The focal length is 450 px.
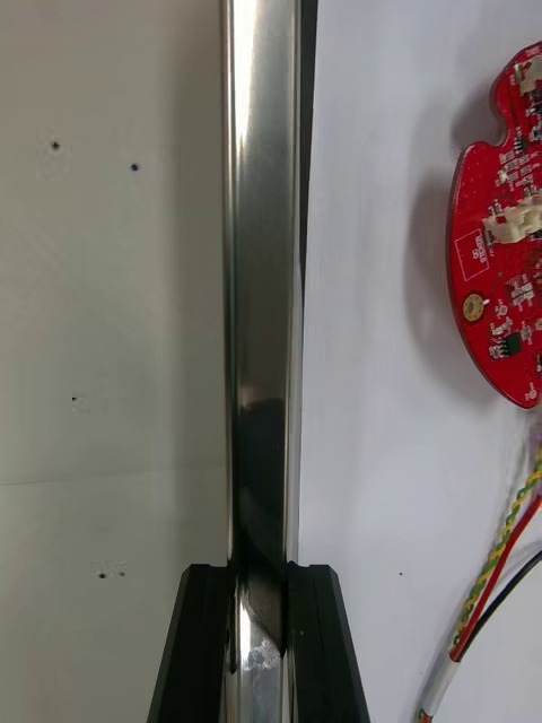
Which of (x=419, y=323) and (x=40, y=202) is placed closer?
(x=40, y=202)

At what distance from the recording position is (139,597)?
0.467 feet

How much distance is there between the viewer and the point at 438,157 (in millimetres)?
115

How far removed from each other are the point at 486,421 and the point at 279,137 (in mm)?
109

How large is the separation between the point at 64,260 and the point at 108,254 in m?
0.011

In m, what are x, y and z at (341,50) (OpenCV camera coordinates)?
(0.019, -0.074, 0.105)

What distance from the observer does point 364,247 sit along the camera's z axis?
0.391ft

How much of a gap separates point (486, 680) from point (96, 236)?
0.212m

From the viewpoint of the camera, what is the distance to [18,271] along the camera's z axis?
4.33 inches

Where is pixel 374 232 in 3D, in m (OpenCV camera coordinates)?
(0.030, -0.034, 0.118)

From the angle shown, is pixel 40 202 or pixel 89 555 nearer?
pixel 40 202

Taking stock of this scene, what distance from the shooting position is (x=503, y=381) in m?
0.134

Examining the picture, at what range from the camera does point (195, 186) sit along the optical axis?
11.0 centimetres

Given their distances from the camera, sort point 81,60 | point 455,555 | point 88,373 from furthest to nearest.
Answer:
1. point 455,555
2. point 88,373
3. point 81,60

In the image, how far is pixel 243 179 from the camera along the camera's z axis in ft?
0.256

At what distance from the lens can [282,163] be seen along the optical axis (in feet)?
0.255

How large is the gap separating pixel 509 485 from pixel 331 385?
0.074 meters

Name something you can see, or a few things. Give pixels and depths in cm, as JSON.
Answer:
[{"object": "metal tray", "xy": [262, 282], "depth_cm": 8.3}]
